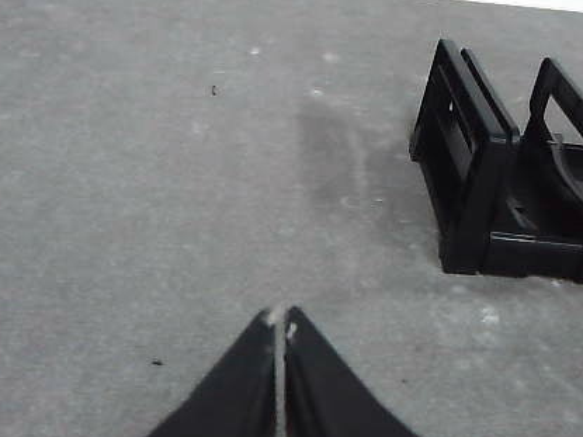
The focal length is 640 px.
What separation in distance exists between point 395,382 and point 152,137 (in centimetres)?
21.8

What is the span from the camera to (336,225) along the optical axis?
345mm

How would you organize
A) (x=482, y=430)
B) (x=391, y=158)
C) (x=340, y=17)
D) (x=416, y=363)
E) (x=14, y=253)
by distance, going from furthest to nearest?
(x=340, y=17) > (x=391, y=158) > (x=14, y=253) > (x=416, y=363) > (x=482, y=430)

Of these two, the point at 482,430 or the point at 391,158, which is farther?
the point at 391,158

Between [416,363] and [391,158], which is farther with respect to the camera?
[391,158]

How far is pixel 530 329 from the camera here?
0.30 m

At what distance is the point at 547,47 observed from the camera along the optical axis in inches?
24.20

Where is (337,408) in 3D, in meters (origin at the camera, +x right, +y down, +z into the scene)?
(0.006, 0.025, 0.087)

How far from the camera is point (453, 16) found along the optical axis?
0.66 meters

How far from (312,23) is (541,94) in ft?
0.90

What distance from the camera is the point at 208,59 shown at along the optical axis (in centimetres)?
50.2

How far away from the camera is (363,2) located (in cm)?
66.6

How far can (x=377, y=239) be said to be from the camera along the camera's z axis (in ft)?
1.11

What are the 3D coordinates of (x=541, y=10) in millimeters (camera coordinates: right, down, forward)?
(280, -233, 709)

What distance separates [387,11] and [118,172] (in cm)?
39.6

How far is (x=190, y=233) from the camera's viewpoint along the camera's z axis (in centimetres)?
32.5

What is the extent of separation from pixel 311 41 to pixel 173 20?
126mm

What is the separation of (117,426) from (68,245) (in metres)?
0.11

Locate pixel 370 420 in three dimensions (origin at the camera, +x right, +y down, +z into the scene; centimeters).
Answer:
(1.0, 2.6, 8.4)

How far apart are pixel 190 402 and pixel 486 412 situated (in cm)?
19.9

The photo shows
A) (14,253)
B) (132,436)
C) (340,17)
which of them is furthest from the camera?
(340,17)

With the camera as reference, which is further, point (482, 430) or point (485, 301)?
point (485, 301)

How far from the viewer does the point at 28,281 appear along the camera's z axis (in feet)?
0.94
